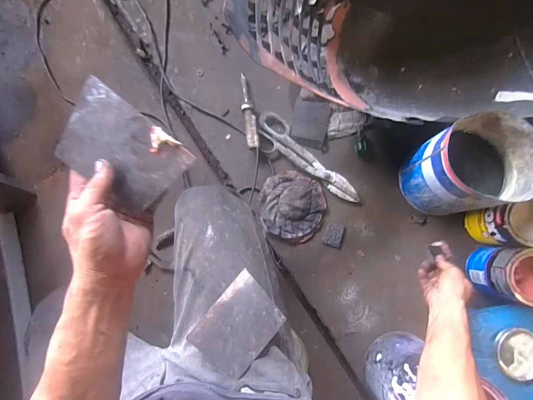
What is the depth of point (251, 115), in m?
0.669
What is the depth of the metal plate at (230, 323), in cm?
40.5
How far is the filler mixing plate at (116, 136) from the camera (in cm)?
29.3
